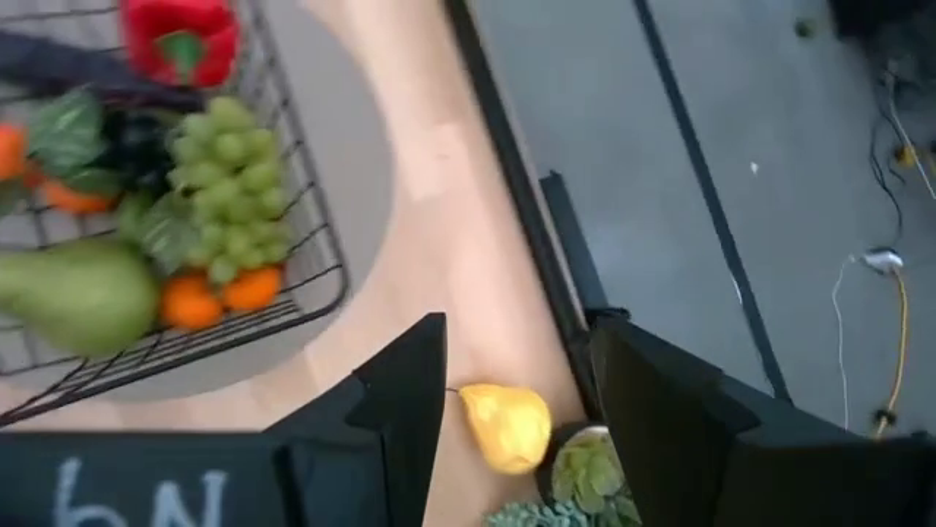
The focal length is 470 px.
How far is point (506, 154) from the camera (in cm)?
49.5
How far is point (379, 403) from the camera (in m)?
0.066
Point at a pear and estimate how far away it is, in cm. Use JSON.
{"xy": [508, 410], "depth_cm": 43.1}
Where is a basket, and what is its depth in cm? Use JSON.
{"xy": [27, 227], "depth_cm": 34.6}
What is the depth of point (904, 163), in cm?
209.2
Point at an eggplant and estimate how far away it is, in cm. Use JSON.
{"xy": [50, 66], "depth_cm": 31.8}
